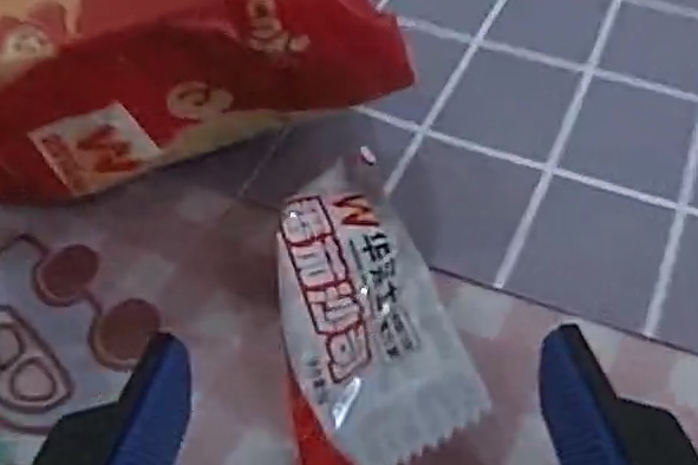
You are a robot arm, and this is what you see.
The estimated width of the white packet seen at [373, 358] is 3.1 cm.
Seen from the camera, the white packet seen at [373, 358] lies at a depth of 12.7 cm.
